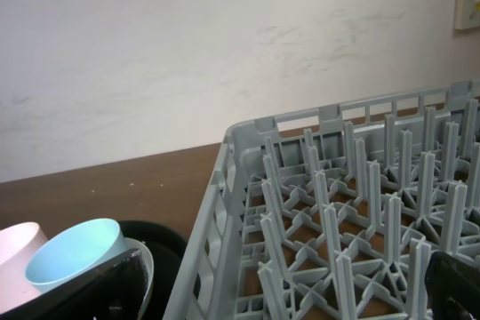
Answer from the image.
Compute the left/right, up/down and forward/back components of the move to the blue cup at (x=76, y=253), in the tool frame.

The gripper should go 0.204 m to the left, 0.130 m down and 0.144 m forward.

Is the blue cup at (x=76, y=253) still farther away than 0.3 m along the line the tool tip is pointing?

No.

